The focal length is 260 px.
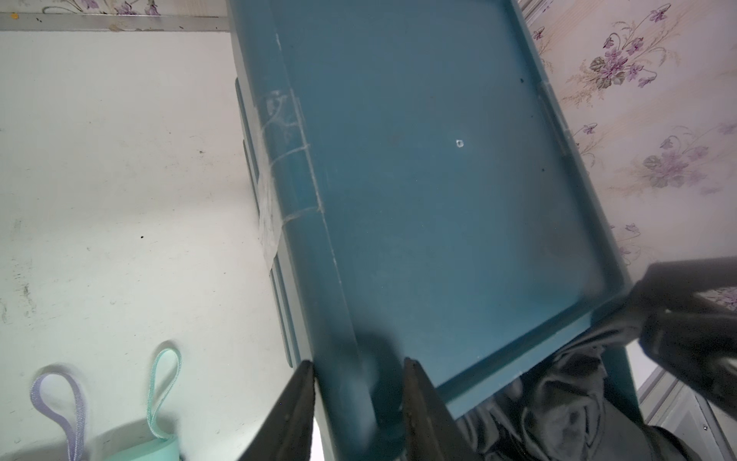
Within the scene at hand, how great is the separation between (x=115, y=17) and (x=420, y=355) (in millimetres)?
493

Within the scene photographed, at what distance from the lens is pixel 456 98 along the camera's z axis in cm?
14.6

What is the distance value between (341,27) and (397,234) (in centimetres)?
9.9

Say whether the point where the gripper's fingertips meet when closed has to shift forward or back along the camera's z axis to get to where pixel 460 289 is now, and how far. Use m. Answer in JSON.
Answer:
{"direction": "forward", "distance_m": 0.028}

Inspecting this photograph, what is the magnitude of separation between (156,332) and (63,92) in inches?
10.23

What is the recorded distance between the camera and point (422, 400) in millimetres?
73

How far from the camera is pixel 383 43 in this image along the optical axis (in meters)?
0.135

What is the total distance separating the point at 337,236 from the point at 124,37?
0.406m

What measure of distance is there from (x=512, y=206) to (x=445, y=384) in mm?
95

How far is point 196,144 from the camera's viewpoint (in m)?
0.308

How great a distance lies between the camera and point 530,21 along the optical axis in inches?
23.96

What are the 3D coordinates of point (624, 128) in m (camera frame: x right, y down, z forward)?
(0.537, -0.192, 0.530)

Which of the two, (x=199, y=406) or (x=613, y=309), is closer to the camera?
(x=613, y=309)

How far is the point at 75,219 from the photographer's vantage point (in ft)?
0.829

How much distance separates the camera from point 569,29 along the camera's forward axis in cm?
55.6

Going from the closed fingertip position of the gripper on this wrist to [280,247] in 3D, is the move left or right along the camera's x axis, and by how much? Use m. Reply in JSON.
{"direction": "left", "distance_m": 0.031}

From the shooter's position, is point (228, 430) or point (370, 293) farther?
point (228, 430)

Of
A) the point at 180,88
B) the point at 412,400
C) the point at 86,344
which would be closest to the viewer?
the point at 412,400

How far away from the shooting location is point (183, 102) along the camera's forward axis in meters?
0.314

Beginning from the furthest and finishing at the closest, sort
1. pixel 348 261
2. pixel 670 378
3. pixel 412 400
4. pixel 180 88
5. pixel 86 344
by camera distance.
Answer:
pixel 670 378, pixel 180 88, pixel 86 344, pixel 348 261, pixel 412 400

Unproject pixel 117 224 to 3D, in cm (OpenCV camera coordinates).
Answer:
(-25.1, -0.3, 26.3)

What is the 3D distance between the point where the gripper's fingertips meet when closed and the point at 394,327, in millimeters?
21

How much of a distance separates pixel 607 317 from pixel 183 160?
1.313ft

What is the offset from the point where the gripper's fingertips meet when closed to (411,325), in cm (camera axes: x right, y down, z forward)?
(2.0, -1.1, 1.6)

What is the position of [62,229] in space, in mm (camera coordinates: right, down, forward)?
(-290, 2, 248)

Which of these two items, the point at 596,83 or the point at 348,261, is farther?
the point at 596,83

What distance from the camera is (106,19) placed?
31.5 cm
